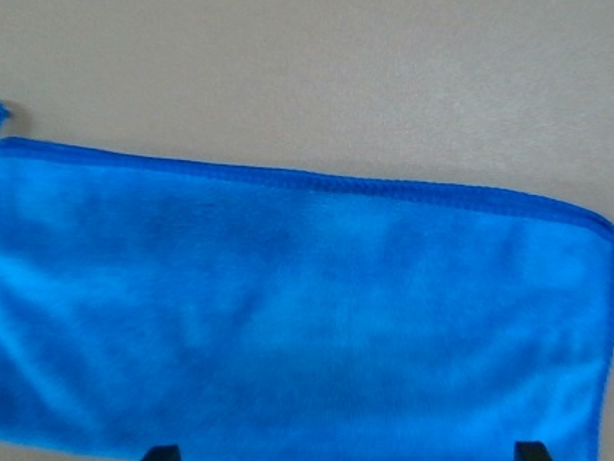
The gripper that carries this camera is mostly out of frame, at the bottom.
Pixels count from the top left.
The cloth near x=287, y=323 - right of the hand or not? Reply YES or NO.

NO.

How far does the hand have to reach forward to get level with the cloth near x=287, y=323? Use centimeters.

It's 10.8 centimeters.

